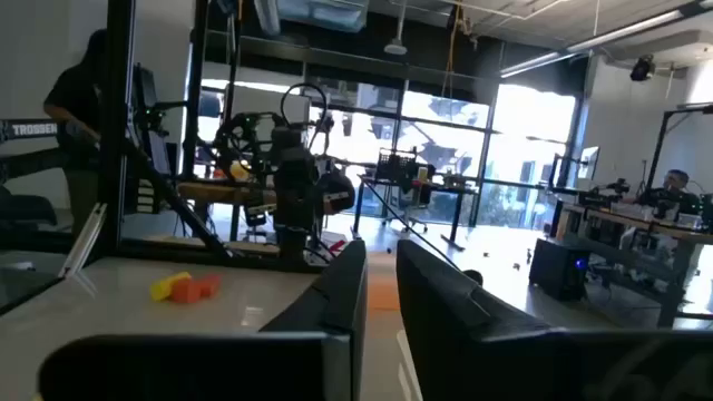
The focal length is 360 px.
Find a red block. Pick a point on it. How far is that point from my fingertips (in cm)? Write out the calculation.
Where the fingertips would meet: at (389, 259), depth ~ 10.9 cm
Red block: at (186, 289), depth ~ 55.9 cm
Forward = object depth - fingertip depth = 55.9 - 10.9 = 45.0 cm
Right of the fingertips ~ -27.0 cm
Down from the fingertips ~ 12.3 cm
Straight-line distance = sqrt(forward**2 + right**2 + down**2) = sqrt(45.0**2 + (-27.0)**2 + 12.3**2) = 53.9 cm
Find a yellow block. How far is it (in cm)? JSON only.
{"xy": [162, 285], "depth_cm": 55.2}
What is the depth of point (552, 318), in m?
2.645
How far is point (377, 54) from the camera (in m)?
4.473
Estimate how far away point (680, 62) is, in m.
4.113
